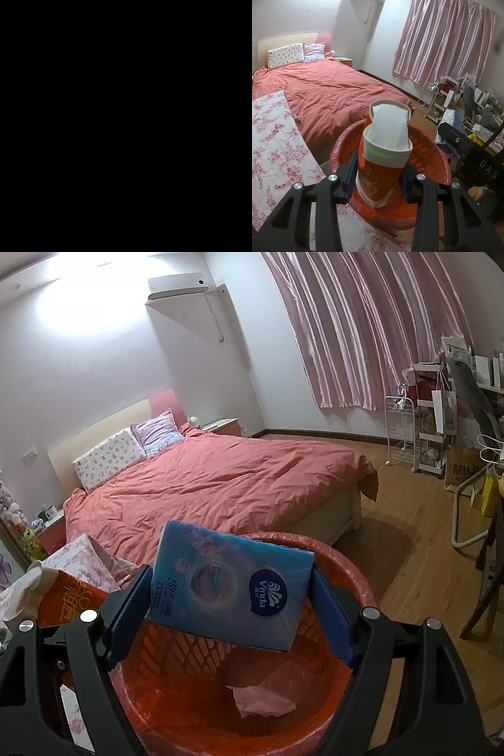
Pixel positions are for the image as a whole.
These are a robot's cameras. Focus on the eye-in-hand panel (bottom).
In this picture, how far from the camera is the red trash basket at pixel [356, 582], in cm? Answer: approx. 20.1 cm
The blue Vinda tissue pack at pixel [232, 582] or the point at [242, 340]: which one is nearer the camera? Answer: the blue Vinda tissue pack at pixel [232, 582]
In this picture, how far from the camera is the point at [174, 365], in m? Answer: approx. 2.251 m
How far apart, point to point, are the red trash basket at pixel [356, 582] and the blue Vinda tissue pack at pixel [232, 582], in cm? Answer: approx. 15.2 cm
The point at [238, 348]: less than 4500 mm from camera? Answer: yes
